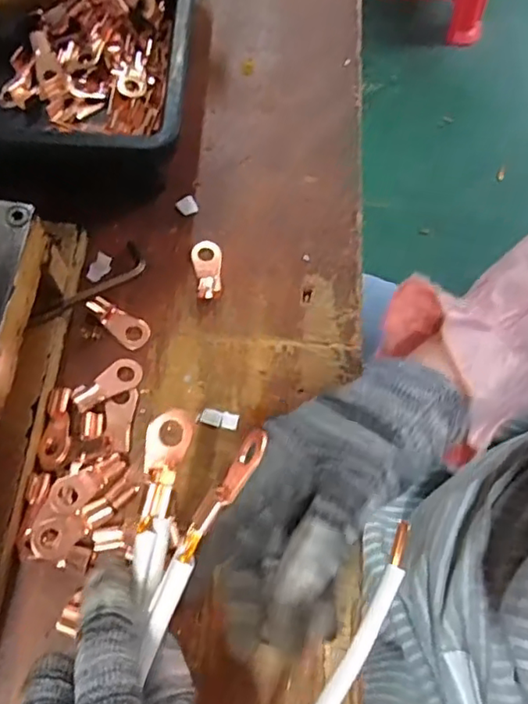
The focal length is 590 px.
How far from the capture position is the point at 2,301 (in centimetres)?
26.5

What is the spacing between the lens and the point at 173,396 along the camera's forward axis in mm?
339

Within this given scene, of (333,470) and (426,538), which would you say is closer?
(333,470)

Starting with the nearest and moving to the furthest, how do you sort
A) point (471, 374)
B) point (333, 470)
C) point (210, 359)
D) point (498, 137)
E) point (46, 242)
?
point (333, 470) → point (471, 374) → point (46, 242) → point (210, 359) → point (498, 137)

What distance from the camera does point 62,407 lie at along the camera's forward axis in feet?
1.064

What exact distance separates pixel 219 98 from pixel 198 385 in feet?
0.694

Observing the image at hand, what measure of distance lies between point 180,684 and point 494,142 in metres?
1.590

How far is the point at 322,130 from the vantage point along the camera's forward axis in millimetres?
409

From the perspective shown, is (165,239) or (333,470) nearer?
(333,470)

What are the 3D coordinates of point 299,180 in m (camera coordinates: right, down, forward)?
(0.023, -0.114, 0.396)

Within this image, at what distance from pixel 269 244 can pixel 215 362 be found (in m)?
0.088

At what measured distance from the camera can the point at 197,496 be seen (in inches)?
12.45

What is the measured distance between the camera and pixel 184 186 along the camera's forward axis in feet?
1.262

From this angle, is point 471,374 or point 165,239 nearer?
point 471,374

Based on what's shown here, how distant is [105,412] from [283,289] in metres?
0.132

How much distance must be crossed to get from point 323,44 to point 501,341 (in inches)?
10.93

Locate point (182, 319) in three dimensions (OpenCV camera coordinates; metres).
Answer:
(-0.050, -0.020, 0.356)

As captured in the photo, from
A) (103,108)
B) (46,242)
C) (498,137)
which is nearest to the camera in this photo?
(46,242)

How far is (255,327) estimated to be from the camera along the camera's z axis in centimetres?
35.7

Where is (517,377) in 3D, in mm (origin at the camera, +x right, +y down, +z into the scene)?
(120, 12, 285)

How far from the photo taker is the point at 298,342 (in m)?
0.355

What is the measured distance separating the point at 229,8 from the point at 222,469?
34.1cm

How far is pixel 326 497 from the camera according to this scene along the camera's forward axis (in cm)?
23.4
